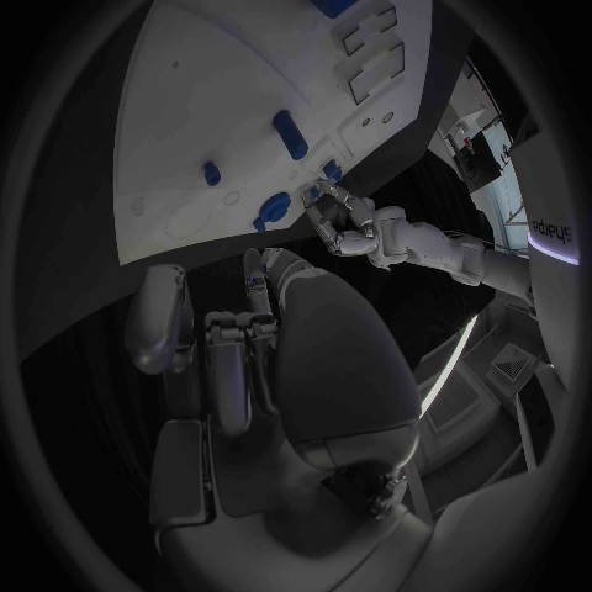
Query: depth from camera for the point at 225,162
Answer in centimeters.
Result: 12.6 centimetres.
Query: Distance of the point at 149,216 from camera < 5.3 centimetres? Write 1 for yes and 0 for no.
Result: 0
Query: Now find how far the point at 237,132 is from the point at 392,162. Answer in centimeters.
Result: 52.7 centimetres.
Query: does the point at 310,131 sit closer to the lens than the point at 392,162 does
Write 1 for yes and 0 for no.
Result: 1
Query: Does the point at 180,153 or the point at 366,138 sit farther from the camera?
Result: The point at 366,138.
